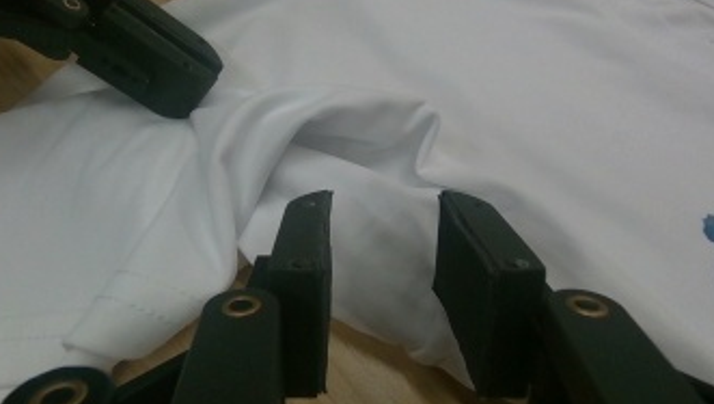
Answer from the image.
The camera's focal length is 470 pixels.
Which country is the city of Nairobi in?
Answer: Nairobi is in Kenya.
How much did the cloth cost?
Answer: I can't tell the cloth's price from a photo.
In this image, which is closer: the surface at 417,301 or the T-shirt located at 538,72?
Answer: Between the surface at 417,301 and the T-shirt located at 538,72, the one closer to the camera is the surface at 417,301.
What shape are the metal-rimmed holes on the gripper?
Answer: They are round, looking like ovals from this angle.
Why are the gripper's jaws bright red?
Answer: They aren't red; they're black.
